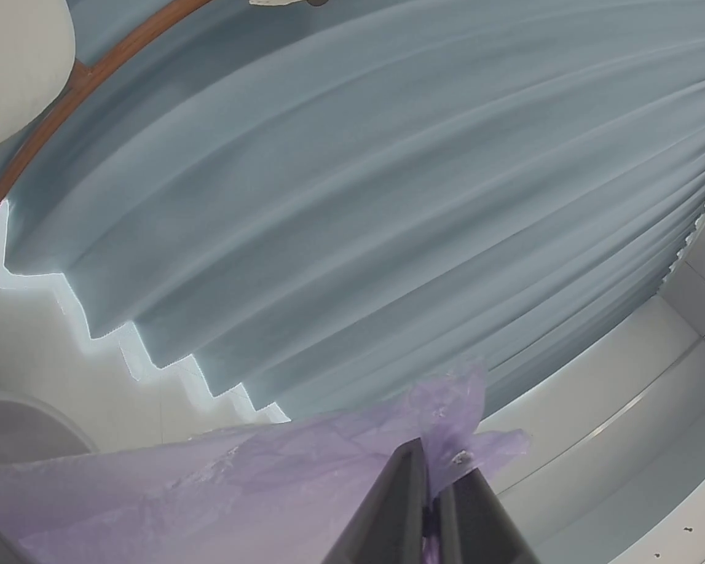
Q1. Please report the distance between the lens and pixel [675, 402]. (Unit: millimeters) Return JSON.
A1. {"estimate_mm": 1586}

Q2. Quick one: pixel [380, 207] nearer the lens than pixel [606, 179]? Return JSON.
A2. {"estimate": true}

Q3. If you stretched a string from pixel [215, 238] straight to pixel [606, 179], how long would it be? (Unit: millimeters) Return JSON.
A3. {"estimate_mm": 1053}

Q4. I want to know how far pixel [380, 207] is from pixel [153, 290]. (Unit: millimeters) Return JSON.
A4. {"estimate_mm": 466}

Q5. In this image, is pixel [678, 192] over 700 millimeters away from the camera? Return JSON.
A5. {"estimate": true}

